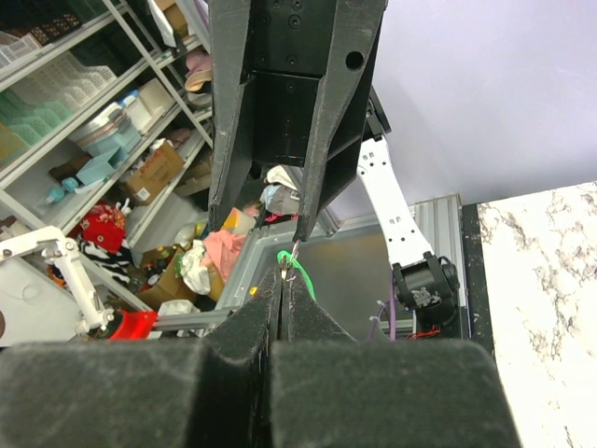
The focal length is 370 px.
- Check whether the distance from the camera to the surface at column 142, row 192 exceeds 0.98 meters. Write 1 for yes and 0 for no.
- 1
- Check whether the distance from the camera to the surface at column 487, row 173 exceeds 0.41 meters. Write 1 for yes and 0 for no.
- 1
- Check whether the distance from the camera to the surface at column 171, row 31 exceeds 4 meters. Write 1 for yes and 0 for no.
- 0
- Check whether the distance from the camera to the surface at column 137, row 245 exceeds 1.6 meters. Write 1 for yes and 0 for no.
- 1
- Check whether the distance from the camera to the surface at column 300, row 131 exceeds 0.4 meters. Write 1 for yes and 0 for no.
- 0
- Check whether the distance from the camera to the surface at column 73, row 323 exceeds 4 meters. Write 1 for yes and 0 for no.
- 0
